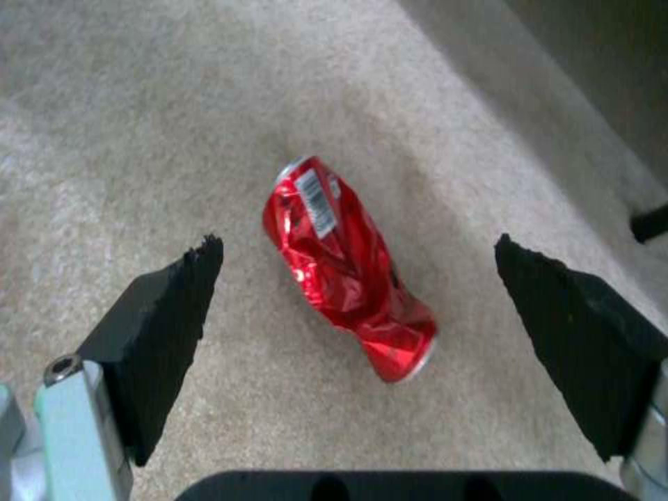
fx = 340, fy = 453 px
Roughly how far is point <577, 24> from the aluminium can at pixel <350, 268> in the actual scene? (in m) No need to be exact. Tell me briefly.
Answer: About 0.49 m apart.
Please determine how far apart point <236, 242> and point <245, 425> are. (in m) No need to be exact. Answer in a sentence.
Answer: I'd say 0.09 m.
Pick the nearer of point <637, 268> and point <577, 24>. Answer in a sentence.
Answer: Point <637, 268> is the nearer one.
